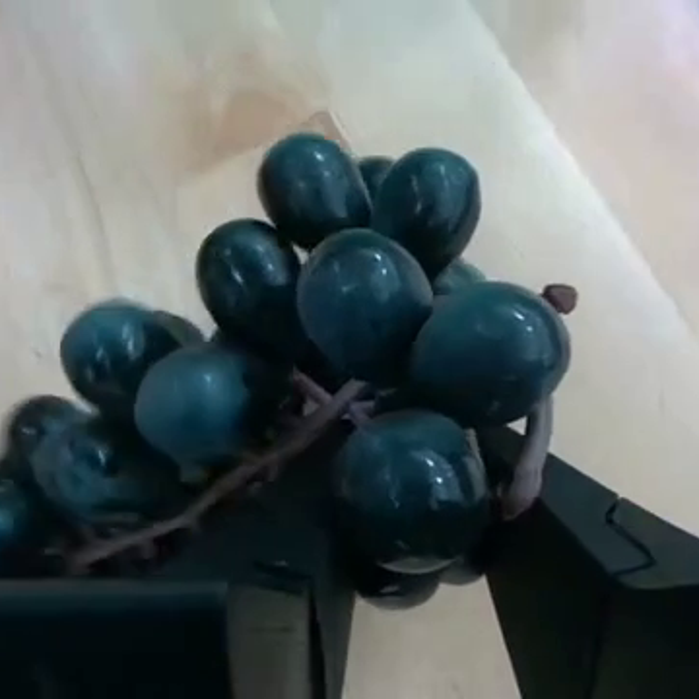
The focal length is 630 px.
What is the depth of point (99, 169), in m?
0.159
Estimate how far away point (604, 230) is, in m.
0.141
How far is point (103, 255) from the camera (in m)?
0.153
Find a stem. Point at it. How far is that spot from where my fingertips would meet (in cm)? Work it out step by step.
Where the fingertips would meet: pixel (429, 452), depth ≈ 10.9 cm
Stem: pixel (523, 486), depth ≈ 7.9 cm
Forward = object depth − fingertip depth = 7.9 − 10.9 = -3.0 cm
Right of the fingertips ≈ 0.9 cm
Down from the fingertips ≈ -0.1 cm
Total distance = √(forward² + right² + down²) = √((-3.0)² + 0.9² + (-0.1)²) = 3.1 cm
